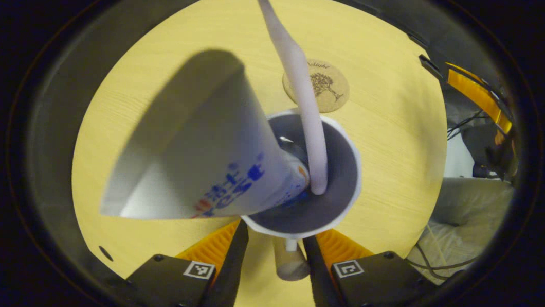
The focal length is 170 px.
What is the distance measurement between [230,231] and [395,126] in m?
0.24

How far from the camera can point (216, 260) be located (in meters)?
0.07

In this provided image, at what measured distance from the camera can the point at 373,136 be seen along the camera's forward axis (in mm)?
177

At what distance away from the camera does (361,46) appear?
0.19 m

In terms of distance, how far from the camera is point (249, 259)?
0.16 m

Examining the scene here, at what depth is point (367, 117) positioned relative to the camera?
17.9 centimetres

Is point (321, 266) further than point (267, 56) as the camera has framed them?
No

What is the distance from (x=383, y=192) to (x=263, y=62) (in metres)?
0.25

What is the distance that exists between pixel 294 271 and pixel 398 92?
287mm

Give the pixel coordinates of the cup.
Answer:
(305, 183)

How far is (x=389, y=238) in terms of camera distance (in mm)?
166

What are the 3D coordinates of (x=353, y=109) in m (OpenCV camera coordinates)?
(0.100, -0.061, 0.179)

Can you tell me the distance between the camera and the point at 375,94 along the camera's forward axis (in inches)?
7.16

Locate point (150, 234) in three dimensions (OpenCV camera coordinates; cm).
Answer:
(-17.4, 12.9, 15.8)

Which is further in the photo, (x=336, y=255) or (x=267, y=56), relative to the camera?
(x=267, y=56)

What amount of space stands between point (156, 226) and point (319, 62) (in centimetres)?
33.2

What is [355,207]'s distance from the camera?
0.17 m
